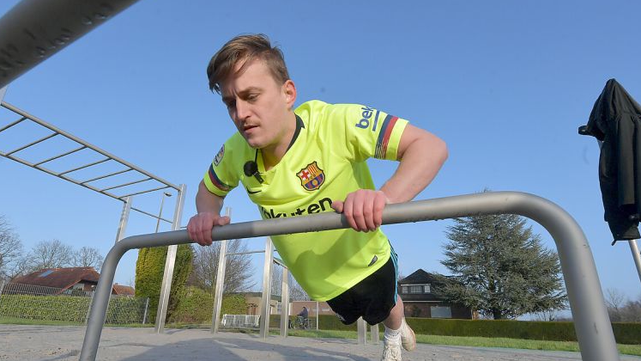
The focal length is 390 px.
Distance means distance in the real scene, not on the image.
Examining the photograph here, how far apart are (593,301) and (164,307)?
639 centimetres

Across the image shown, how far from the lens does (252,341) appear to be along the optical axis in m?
5.38

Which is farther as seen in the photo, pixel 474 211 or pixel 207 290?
pixel 207 290

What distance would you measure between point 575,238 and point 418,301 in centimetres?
3196

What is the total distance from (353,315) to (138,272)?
33.0ft

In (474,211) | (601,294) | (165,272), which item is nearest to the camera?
(601,294)

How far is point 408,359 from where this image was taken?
3647 millimetres

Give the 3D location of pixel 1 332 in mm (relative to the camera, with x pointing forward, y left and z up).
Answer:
(4488, 4037, -1912)

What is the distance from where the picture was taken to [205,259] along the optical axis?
20223mm

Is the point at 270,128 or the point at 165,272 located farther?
the point at 165,272

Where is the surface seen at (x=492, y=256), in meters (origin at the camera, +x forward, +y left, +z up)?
(22.12, -9.47, -4.27)

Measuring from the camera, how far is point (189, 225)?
1.49 metres

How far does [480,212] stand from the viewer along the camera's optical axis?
0.97m

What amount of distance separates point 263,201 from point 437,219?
961 mm

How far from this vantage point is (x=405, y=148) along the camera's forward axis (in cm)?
144

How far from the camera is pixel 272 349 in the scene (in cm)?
398

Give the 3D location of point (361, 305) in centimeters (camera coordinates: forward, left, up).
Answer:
(208, -22, -68)

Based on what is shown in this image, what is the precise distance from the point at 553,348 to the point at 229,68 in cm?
801

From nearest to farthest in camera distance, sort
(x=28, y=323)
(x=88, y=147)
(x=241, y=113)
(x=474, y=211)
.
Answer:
1. (x=474, y=211)
2. (x=241, y=113)
3. (x=88, y=147)
4. (x=28, y=323)

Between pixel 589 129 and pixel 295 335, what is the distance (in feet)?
25.3

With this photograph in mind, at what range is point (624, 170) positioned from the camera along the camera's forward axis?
108 inches

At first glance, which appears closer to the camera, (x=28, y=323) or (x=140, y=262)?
(x=28, y=323)

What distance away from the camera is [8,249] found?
742 inches
